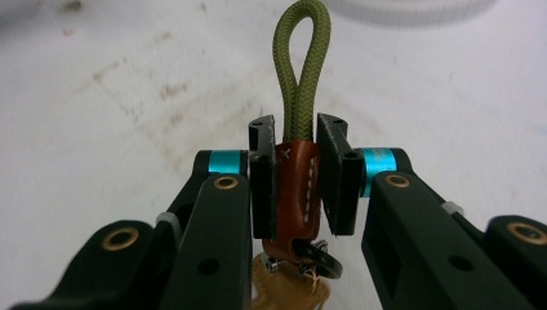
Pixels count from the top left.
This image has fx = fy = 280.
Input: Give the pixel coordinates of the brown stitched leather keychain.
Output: column 297, row 194
